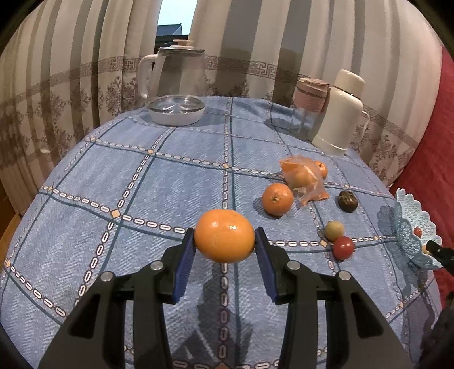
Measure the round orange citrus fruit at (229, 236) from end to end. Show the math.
True span ≈ 4.0 cm
Endpoints: (194, 235), (254, 237)
Span in pixels = sqrt((254 - 194)^2 + (237 - 235)^2) = 60 px
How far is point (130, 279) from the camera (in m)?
0.069
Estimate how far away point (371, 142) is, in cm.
62.8
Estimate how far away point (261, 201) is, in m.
0.232
